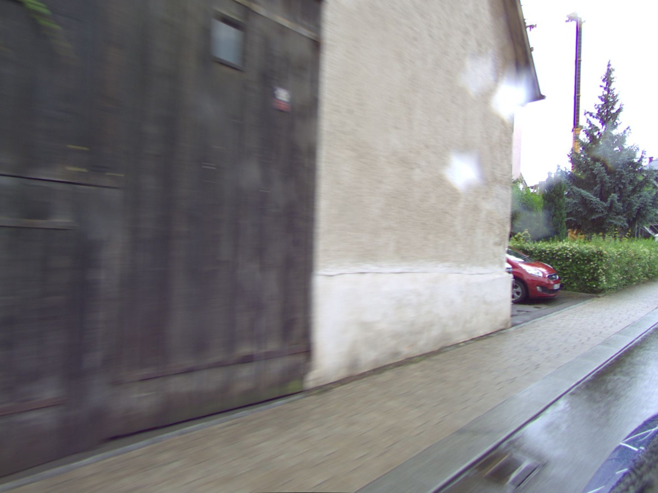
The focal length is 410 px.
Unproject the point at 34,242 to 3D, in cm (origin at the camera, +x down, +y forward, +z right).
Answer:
(-3, 245, -185)

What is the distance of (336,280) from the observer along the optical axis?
4.28 meters

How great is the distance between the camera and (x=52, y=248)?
2529 millimetres

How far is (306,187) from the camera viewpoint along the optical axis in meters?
3.96

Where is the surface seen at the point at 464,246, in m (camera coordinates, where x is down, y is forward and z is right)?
(0.00, 6.12, 1.98)

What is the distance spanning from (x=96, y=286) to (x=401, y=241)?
3.44 m

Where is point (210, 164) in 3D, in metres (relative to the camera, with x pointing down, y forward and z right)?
(-0.64, 3.21, -0.95)

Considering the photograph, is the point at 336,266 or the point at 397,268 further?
the point at 397,268

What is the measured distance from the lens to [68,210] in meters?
2.60

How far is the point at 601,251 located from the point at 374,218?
9.75m

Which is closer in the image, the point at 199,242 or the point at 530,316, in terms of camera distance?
the point at 199,242

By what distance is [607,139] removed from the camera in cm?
2397

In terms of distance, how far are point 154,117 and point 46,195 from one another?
0.92m

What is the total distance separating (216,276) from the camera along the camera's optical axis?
3346mm

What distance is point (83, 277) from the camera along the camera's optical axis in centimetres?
264

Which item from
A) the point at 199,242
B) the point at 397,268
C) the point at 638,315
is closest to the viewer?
the point at 199,242

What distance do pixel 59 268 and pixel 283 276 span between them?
1817mm

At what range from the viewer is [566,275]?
12.2 metres

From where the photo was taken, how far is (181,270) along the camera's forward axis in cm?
313

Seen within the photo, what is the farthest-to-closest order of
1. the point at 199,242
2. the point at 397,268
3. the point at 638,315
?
the point at 638,315
the point at 397,268
the point at 199,242

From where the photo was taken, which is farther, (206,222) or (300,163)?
(300,163)

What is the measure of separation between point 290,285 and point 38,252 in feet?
6.55

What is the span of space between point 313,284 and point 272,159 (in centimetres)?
124
